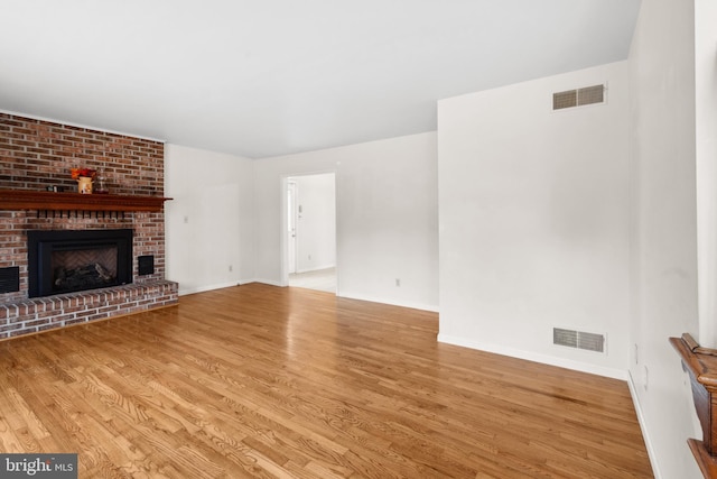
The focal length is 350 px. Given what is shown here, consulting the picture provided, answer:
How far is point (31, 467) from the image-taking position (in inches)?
67.4

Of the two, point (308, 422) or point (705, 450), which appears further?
point (308, 422)

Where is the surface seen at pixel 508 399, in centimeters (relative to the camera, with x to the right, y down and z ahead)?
(102, 109, 236)

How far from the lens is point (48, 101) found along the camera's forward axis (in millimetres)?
3453

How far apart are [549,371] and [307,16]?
3.09 metres

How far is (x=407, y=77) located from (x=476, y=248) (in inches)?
64.2

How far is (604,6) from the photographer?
1.94 meters

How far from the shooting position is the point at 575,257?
2.77 m

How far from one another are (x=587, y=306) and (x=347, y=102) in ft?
9.30

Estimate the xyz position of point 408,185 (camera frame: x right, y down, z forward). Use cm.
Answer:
(70, -75, 483)

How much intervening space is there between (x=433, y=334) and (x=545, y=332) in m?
1.11

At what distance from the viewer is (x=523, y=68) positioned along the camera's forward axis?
2721mm

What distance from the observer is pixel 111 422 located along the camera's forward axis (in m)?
2.07

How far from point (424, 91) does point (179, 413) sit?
10.5 feet

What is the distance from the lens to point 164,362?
294cm

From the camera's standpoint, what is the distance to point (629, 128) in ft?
8.34

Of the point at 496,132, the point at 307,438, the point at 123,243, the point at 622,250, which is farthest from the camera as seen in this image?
the point at 123,243

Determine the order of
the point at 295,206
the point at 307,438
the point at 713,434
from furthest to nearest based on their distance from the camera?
the point at 295,206 > the point at 307,438 > the point at 713,434

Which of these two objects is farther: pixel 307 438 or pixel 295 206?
pixel 295 206

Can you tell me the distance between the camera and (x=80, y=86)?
10.0 ft

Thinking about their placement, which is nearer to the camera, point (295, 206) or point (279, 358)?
point (279, 358)

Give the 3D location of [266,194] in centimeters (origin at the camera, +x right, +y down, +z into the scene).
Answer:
(-175, -85, 654)

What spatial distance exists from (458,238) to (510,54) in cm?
156
